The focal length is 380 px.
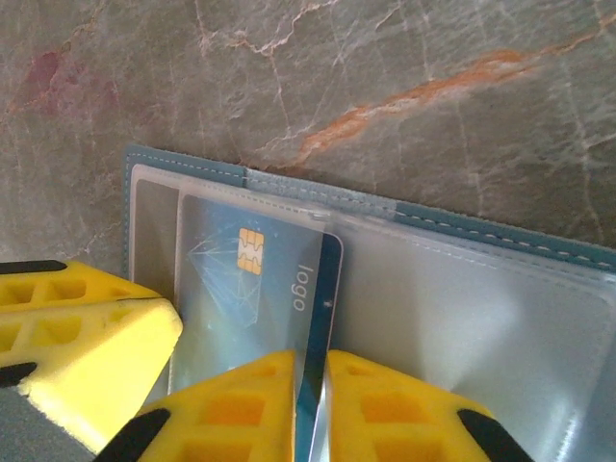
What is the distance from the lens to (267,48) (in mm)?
101

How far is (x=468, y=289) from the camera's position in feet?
0.247

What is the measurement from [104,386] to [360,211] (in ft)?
0.257

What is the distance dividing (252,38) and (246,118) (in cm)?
2.2

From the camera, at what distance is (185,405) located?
0.214ft

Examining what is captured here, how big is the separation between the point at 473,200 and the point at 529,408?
0.042 meters

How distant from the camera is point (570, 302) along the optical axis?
6.7 centimetres

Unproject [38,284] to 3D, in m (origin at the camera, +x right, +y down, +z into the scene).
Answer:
(-0.080, 0.017, 0.109)

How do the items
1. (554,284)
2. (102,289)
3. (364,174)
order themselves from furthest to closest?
(102,289) → (364,174) → (554,284)

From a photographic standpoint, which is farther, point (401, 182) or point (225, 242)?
point (225, 242)

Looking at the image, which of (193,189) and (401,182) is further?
(193,189)

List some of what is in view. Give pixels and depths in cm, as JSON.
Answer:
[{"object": "pale blue credit card", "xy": [255, 289], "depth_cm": 10.3}]

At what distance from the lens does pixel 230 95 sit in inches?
4.33

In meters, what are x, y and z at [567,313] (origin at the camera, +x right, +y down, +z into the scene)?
(0.046, 0.015, 0.067)

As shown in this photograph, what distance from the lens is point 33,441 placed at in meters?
0.086

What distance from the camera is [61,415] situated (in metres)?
0.087

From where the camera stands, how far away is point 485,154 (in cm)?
7.4

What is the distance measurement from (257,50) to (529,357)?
0.098m
